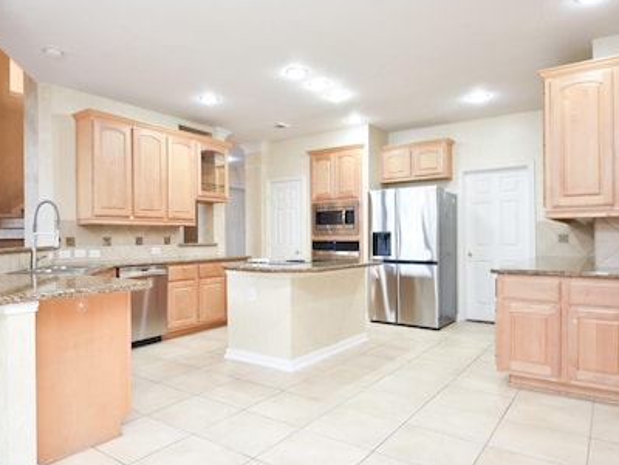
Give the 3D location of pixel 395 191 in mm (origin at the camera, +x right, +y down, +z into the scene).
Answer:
(1035, -505, 5605)

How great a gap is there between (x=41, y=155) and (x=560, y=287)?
4.50 metres

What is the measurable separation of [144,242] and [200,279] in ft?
2.67

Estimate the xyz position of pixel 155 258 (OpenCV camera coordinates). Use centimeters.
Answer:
(-184, 30, 501)

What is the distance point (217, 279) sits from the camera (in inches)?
203

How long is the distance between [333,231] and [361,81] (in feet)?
7.50

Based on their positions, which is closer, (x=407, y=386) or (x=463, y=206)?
(x=407, y=386)

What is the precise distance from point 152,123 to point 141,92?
63 centimetres

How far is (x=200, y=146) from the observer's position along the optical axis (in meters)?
5.24

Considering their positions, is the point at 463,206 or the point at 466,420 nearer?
the point at 466,420

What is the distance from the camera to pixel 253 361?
12.3 ft

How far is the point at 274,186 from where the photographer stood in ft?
22.2

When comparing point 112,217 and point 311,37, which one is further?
point 112,217

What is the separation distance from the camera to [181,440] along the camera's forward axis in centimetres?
226

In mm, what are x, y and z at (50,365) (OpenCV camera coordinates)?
(-1256, 641, 1978)

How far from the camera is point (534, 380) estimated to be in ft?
10.8

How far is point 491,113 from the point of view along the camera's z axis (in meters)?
5.67

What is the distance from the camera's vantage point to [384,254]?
18.6 ft

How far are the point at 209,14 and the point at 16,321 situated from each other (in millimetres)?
2263

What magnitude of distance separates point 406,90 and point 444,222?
68.0 inches

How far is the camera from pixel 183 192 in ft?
16.4

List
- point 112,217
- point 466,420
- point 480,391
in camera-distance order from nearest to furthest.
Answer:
point 466,420 → point 480,391 → point 112,217

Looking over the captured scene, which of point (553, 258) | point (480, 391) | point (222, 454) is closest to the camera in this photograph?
point (222, 454)
